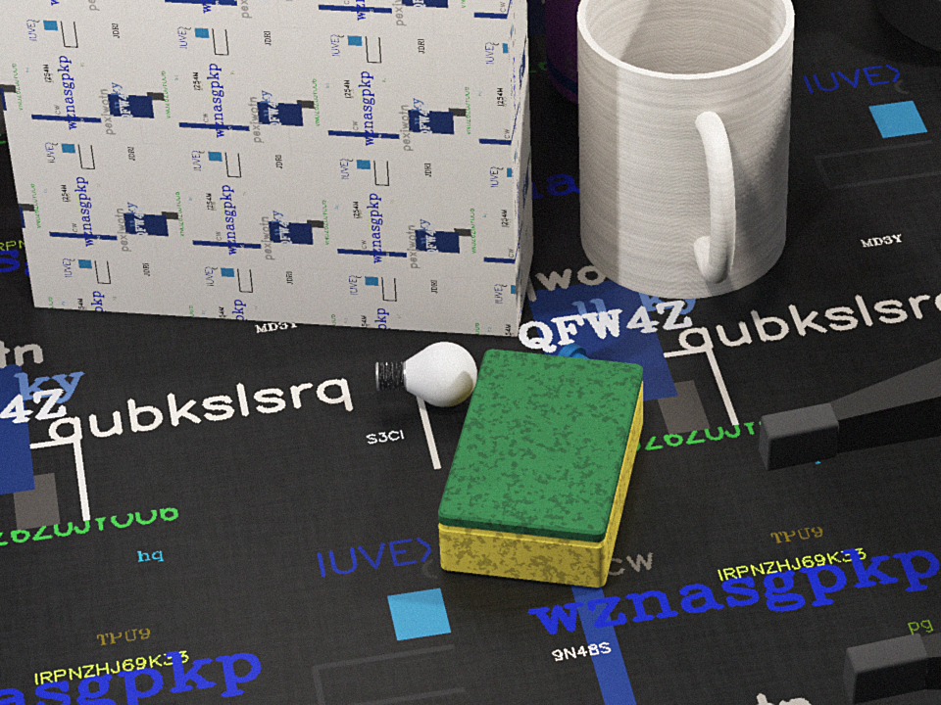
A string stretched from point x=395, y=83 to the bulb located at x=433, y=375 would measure 0.12 meters.
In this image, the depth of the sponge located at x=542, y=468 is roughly 1.23 meters.
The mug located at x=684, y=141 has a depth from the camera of 1.29 meters.
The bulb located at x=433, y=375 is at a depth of 1.28 meters.
